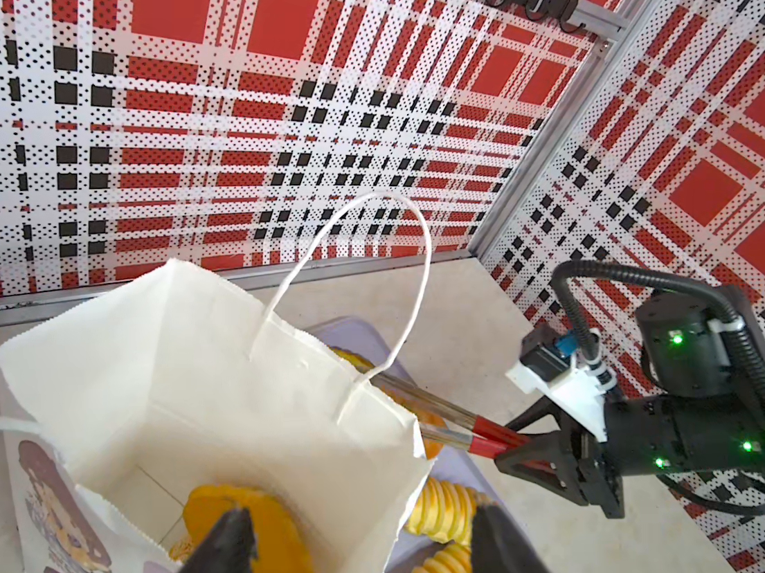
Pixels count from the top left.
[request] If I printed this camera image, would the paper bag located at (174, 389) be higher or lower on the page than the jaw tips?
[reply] higher
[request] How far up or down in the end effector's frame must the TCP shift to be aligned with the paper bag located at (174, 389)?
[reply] down 6.8 in
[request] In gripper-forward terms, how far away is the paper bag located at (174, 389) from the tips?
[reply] 9.7 in
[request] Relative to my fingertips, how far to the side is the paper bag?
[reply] left 6.0 in
